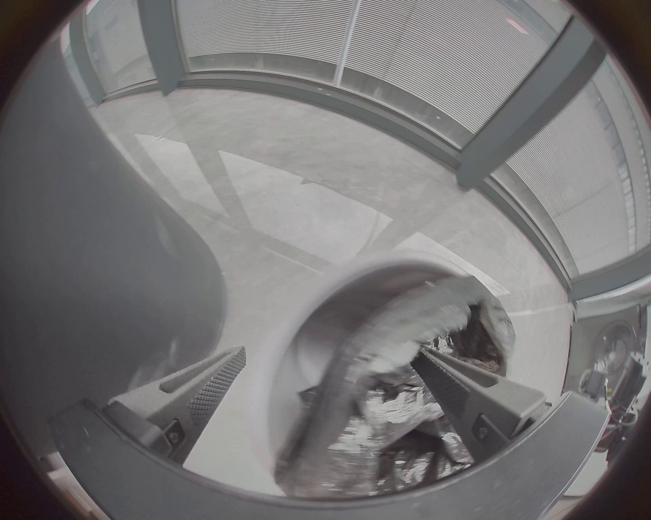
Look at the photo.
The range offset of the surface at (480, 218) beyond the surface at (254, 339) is 21 cm.
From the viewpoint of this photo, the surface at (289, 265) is 35 cm away.
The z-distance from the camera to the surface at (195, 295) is 18 cm.
